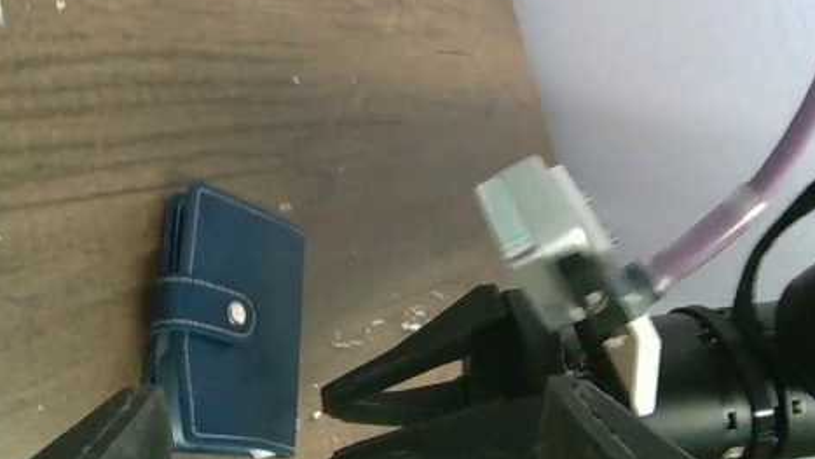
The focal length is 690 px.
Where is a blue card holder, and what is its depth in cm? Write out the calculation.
Pixel: (227, 311)
Edges: (219, 452), (232, 198)
Size in pixels = sqrt((232 - 219)^2 + (452 - 198)^2) = 254 px
True size: about 10.2 cm
Distance = focal length * true size / size in pixels = 690 * 10.2 / 254 = 27.7 cm
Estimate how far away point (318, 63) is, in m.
0.413
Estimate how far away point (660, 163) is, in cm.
74.5
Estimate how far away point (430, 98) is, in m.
0.526
